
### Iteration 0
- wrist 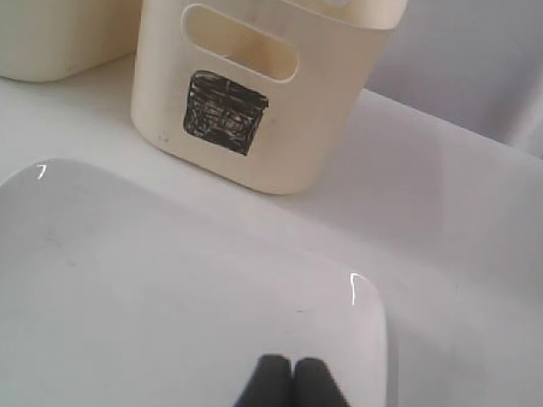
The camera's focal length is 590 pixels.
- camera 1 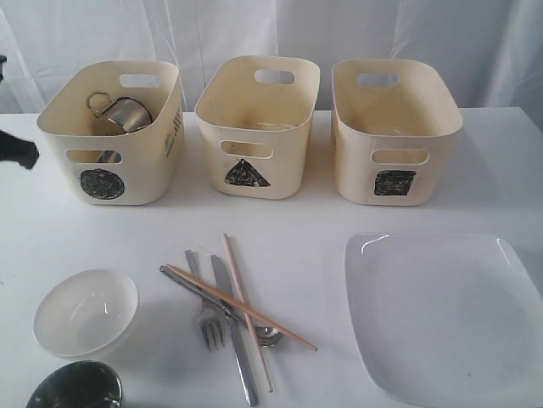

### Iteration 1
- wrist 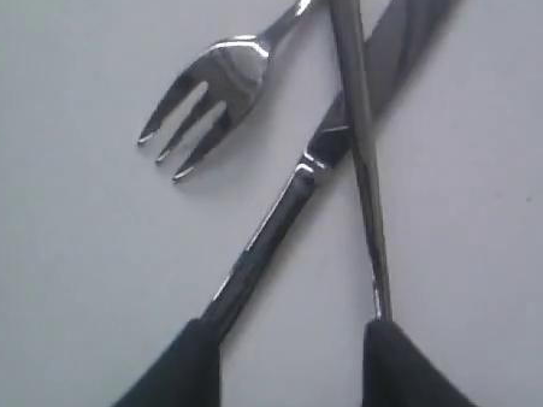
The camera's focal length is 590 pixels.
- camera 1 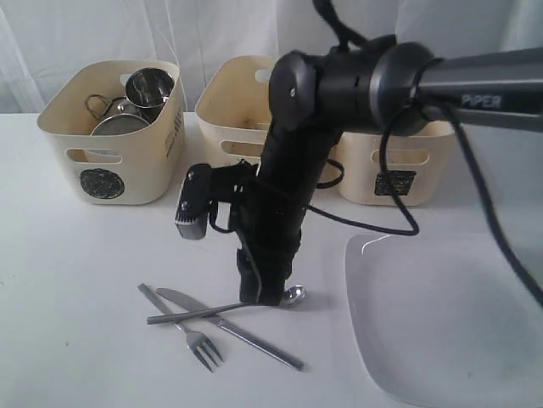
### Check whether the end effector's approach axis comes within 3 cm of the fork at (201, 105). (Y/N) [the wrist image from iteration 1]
N

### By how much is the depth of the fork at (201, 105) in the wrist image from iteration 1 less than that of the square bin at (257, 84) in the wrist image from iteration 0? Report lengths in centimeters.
20.9 cm

